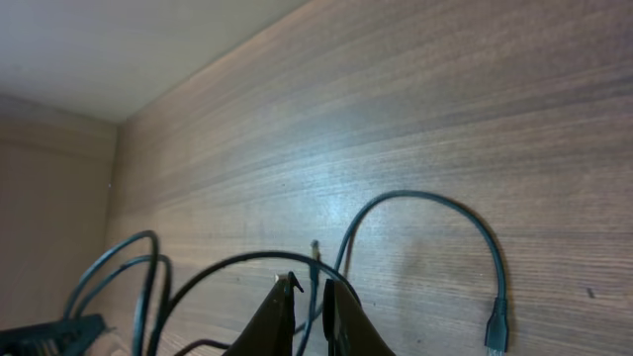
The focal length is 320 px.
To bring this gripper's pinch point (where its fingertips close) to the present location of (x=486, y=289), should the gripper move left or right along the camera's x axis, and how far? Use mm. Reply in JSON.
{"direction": "right", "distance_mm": 142}

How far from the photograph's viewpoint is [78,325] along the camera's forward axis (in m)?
0.274

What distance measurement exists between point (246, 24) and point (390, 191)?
0.368 m

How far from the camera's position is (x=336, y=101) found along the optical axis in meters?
0.397

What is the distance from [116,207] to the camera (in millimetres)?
843

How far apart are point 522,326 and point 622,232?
3.73 inches

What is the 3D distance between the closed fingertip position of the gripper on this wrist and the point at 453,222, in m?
0.228

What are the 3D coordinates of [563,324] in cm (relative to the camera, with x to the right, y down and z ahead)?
(17.8, 10.5, 22.6)

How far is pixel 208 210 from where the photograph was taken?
1.803ft

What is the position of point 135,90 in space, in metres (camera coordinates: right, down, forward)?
(-0.410, -0.201, 0.737)

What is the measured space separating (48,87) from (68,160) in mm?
195

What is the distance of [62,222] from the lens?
805 millimetres

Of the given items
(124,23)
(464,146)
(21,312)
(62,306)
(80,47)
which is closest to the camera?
(464,146)

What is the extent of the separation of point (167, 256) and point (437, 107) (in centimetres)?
55.5

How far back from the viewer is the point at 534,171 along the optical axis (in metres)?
0.251

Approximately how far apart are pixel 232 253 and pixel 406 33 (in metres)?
0.380

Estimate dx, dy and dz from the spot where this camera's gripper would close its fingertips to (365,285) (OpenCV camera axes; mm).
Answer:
(54, 77, 238)

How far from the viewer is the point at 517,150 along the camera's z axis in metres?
0.261

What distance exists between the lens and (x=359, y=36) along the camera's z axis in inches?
15.27

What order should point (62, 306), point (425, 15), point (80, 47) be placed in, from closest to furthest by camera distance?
point (425, 15) → point (80, 47) → point (62, 306)

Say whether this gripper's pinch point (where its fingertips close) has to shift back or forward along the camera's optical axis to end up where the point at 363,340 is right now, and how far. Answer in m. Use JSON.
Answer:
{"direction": "back", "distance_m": 0.035}

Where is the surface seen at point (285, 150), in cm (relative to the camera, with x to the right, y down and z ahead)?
(-3.9, -3.7, 44.5)

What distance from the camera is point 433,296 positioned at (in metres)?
0.287

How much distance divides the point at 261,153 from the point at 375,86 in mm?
198

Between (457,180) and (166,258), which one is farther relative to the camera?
(166,258)

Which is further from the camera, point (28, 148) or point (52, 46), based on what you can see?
point (28, 148)

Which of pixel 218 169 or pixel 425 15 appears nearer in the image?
pixel 425 15
